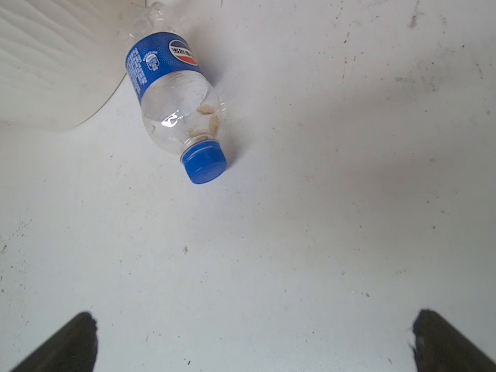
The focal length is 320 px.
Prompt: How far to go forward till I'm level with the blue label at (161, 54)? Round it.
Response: 19 cm

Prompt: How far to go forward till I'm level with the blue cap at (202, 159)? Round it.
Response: 14 cm

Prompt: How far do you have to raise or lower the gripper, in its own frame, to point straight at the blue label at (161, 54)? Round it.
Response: up 4 cm

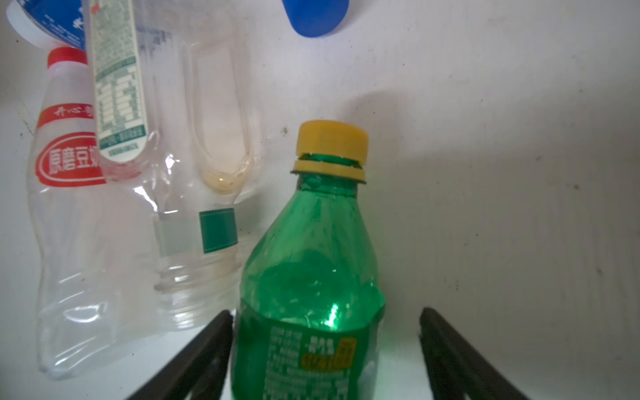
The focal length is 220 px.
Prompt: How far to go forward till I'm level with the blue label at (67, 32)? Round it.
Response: 11 cm

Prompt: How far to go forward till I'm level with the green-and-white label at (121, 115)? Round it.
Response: 4 cm

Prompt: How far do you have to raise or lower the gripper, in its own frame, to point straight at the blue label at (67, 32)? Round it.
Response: up 11 cm

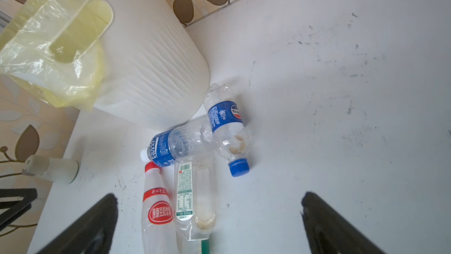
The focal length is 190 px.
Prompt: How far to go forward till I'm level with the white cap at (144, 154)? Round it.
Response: 24 cm

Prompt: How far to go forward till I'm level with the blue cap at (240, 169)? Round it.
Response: 15 cm

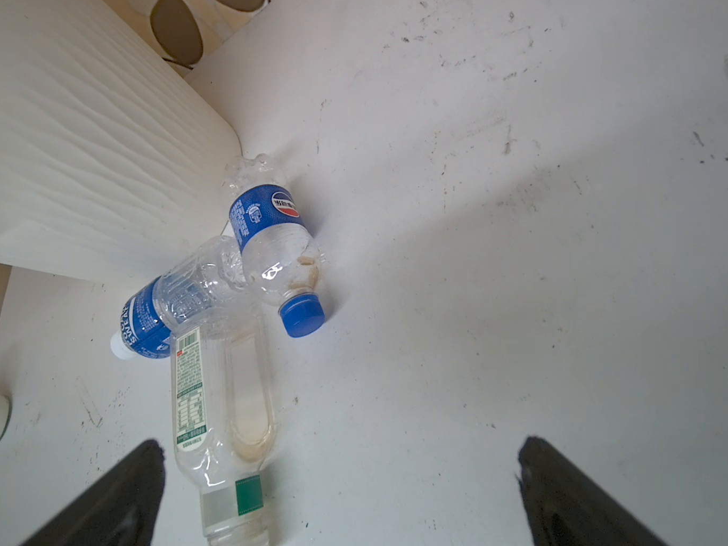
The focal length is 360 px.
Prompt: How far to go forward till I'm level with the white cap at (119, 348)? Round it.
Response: 21 cm

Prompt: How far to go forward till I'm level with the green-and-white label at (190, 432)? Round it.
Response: 11 cm

